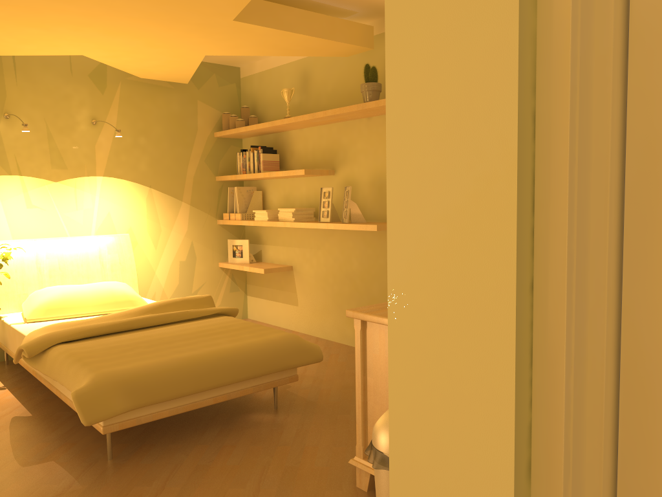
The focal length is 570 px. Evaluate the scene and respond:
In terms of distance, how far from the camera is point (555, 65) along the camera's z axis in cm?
107

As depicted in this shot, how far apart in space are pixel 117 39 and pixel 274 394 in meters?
2.35

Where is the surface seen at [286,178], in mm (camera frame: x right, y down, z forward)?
(-384, -608, 4968)

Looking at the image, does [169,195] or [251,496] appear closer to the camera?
[251,496]

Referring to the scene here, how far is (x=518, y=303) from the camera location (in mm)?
1110

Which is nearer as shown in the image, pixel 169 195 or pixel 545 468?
pixel 545 468

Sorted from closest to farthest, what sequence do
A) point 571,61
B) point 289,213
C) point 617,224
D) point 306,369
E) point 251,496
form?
point 571,61
point 617,224
point 251,496
point 306,369
point 289,213

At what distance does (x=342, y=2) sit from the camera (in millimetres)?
3664

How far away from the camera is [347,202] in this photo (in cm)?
410

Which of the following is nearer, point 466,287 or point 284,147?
point 466,287

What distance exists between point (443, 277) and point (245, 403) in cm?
231

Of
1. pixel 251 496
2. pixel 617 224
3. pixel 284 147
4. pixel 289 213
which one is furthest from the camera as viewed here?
pixel 284 147

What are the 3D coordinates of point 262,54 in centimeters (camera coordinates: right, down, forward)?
(-48, -134, 397)

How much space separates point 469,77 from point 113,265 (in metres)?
4.00

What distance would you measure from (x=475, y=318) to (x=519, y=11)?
594 mm

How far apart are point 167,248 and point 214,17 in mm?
2398

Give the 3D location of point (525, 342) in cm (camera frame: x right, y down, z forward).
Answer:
(38, 19, 114)

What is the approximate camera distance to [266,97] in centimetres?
513

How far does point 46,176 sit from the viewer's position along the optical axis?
172 inches

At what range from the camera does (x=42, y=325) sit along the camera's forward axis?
3623 mm

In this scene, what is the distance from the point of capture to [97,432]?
9.48ft

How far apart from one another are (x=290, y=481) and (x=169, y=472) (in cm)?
53

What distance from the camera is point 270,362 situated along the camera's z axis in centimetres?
292
